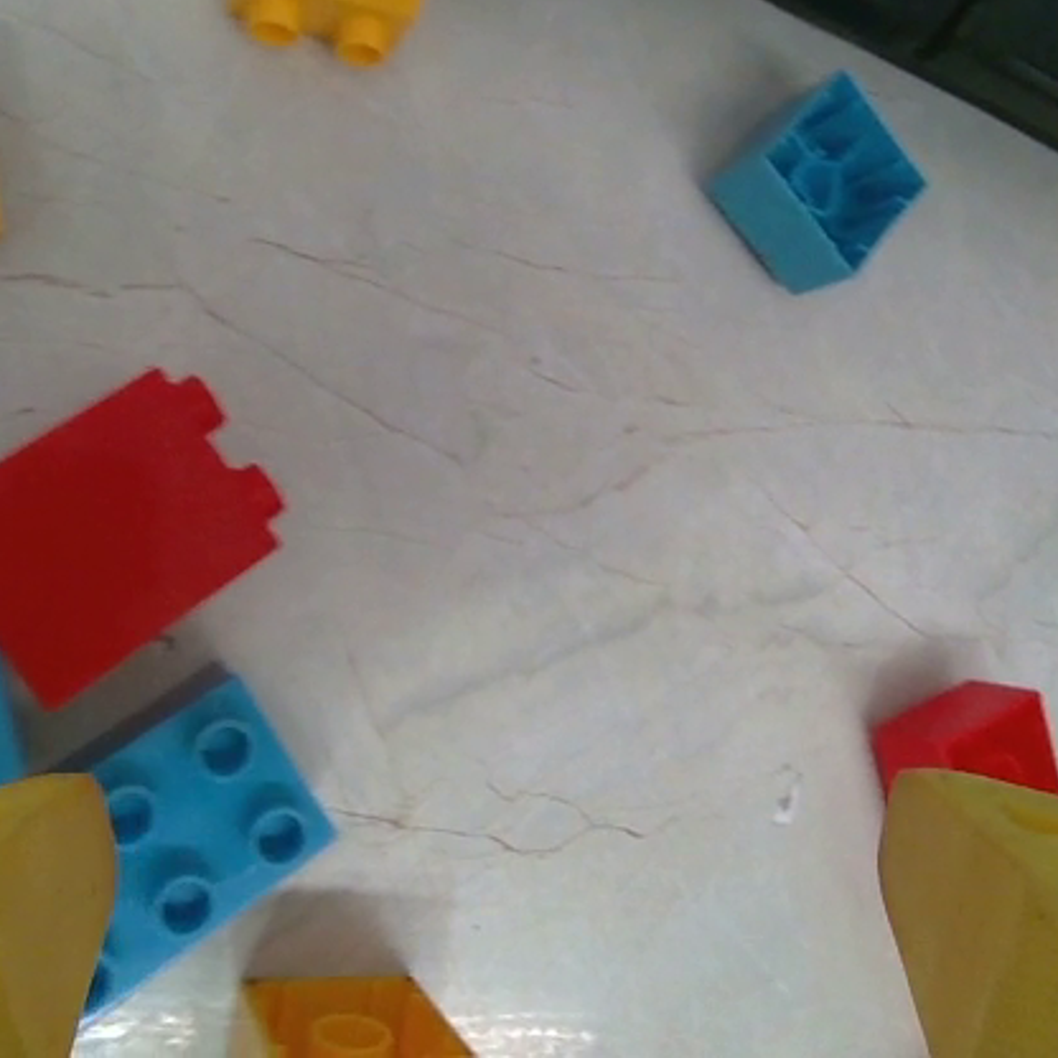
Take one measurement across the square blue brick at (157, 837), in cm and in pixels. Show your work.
True size ≈ 3.0 cm
Edges: (102, 759), (219, 925)
Size in the image = √((219 − 102)² + (925 − 759)²) = 203 px
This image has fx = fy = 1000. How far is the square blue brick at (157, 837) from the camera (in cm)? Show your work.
Distance from the camera = focal length × true size / size in the image = 1000 × 3.0 / 203 = 14.8 cm
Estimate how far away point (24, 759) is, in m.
0.16
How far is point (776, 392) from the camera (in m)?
0.22
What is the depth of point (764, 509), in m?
0.22
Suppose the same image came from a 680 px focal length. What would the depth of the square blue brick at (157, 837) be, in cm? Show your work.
Distance from the camera = focal length × true size / size in the image = 680 × 3.0 / 203 = 10.0 cm
